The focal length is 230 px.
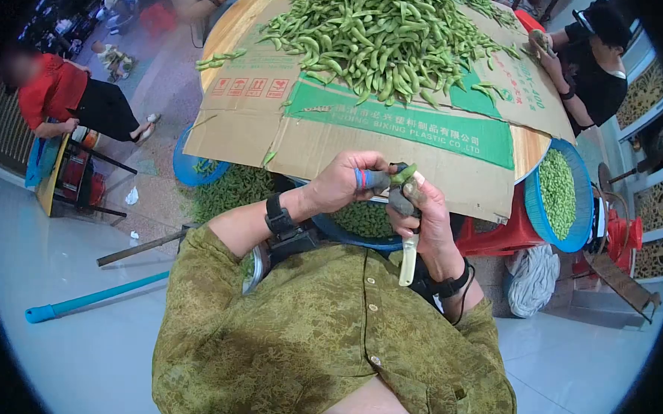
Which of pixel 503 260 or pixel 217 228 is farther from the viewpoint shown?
pixel 503 260

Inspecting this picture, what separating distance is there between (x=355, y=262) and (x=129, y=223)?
1760 mm

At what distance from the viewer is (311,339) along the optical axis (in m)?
0.20

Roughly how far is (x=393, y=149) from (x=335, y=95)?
0.16 metres

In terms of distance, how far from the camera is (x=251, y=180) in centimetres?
113.2

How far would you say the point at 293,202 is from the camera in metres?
0.31

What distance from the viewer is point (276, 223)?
12.37 inches

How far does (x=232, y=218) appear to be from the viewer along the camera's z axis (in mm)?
308

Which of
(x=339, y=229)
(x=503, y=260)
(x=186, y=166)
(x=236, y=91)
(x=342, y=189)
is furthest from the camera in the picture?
(x=186, y=166)

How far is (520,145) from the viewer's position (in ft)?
1.24

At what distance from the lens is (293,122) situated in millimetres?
415

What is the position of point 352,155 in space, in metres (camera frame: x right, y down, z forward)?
(0.027, -0.068, 0.296)

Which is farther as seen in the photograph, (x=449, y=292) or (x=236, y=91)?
(x=236, y=91)

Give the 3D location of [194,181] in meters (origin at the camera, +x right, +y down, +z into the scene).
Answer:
(-0.835, -0.147, 1.214)

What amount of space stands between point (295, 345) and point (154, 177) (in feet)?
5.37

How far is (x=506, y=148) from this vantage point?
1.237ft

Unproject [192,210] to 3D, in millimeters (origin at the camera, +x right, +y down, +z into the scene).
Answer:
(-822, 30, 1184)

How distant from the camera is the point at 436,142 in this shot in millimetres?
391

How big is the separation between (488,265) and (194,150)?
135.1cm

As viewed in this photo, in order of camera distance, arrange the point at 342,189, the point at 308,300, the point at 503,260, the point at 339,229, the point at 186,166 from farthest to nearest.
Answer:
the point at 186,166, the point at 503,260, the point at 339,229, the point at 342,189, the point at 308,300

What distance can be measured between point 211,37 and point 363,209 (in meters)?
0.72

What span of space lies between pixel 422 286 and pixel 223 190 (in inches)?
43.00

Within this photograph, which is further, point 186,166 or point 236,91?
point 186,166
